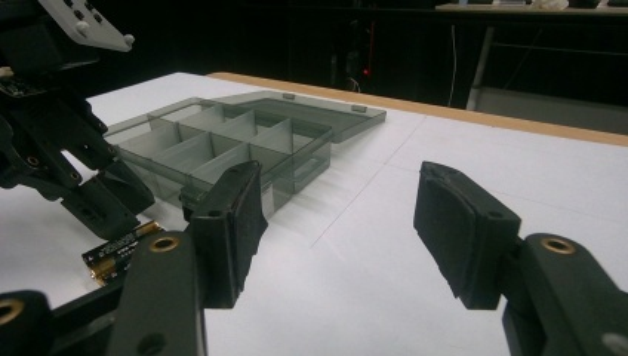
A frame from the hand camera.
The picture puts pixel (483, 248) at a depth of 0.072 m.
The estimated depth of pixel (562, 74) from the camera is 1.402 m.
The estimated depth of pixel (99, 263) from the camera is 0.199 m.
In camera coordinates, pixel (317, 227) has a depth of 0.243 m.
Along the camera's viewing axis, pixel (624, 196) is 0.264 m out.
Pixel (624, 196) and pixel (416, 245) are 0.191 m apart.
